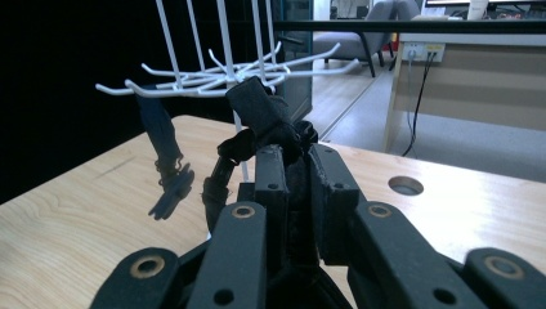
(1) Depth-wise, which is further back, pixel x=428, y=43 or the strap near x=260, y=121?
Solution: pixel x=428, y=43
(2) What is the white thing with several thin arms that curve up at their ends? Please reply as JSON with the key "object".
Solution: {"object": "hook rack"}
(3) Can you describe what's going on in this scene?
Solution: A dark two-fingered gripper reaches over a light wooden table and appears to be holding a black fabric item near a white rack with hooks. Another dark strap-like item hangs from the rack on the left. Behind the table there is a grey chair, a desk-like panel with a power outlet, and a dark area on the left.
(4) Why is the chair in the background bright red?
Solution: It isn't red; it's grey.
